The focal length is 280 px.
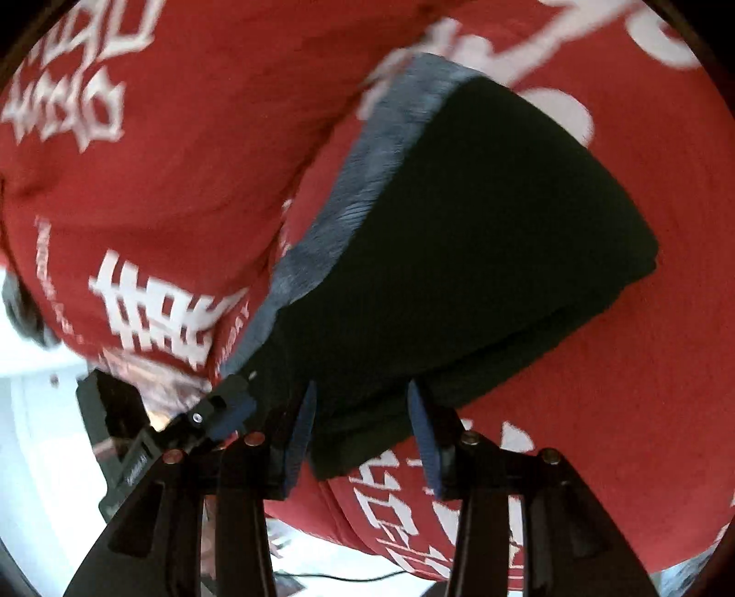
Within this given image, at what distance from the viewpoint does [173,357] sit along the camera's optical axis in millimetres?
629

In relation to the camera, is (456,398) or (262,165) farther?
(262,165)

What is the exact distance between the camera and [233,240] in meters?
0.356

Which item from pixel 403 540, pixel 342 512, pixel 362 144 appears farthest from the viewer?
pixel 342 512

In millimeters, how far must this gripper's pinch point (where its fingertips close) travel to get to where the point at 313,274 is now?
120

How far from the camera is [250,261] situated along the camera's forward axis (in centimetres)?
39.8

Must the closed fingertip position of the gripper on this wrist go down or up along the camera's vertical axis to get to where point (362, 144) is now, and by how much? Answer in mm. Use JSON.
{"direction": "up", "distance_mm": 142}

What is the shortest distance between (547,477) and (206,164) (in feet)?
1.114

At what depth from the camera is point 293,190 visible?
335 millimetres

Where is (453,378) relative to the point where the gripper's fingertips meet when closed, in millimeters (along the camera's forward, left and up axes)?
(28, -52, -2)

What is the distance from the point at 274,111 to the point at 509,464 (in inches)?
11.60

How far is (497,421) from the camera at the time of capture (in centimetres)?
14.4

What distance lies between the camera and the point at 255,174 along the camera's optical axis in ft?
0.897

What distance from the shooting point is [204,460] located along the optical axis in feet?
0.229

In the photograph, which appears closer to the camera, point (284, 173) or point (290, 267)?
point (290, 267)

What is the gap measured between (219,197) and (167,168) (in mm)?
76

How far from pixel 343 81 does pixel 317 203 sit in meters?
0.138

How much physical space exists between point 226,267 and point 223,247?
0.122ft

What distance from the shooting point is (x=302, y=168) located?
1.018ft

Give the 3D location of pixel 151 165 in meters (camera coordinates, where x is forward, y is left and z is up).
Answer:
(0.210, 0.225, 0.157)

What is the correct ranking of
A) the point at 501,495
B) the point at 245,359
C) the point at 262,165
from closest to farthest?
the point at 501,495, the point at 262,165, the point at 245,359

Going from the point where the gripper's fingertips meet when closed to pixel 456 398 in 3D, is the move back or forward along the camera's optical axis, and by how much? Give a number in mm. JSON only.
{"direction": "forward", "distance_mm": 30}

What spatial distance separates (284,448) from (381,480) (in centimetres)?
18.8

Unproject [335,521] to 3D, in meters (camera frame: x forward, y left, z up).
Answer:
(0.338, 0.040, -0.310)

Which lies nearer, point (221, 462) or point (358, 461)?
point (221, 462)

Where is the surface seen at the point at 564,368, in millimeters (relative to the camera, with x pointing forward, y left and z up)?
(116, -102, -28)

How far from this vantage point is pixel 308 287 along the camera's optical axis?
0.227m
